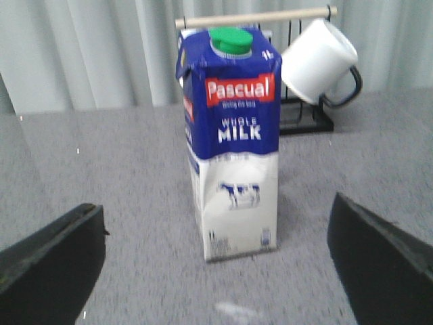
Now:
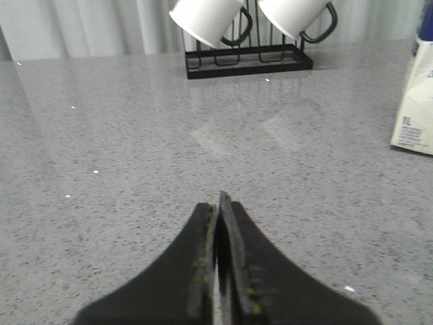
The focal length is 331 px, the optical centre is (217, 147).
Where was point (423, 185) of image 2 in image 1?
out of view
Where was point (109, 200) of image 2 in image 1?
out of view
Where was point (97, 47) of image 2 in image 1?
[102, 98]
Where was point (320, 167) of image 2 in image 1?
hidden
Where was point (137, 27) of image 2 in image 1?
[145, 77]
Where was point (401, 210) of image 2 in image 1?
out of view
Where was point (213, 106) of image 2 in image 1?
hidden
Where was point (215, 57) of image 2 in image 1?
hidden
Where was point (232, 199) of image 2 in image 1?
out of view
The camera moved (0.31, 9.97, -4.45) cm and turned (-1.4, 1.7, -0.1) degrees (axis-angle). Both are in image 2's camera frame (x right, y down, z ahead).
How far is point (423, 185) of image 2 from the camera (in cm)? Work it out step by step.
Same point in image 1: out of view, so can't triangulate
Depth ≈ 30.2 cm
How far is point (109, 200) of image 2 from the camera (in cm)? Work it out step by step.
Same point in image 1: out of view, so can't triangulate
Depth ≈ 30.6 cm
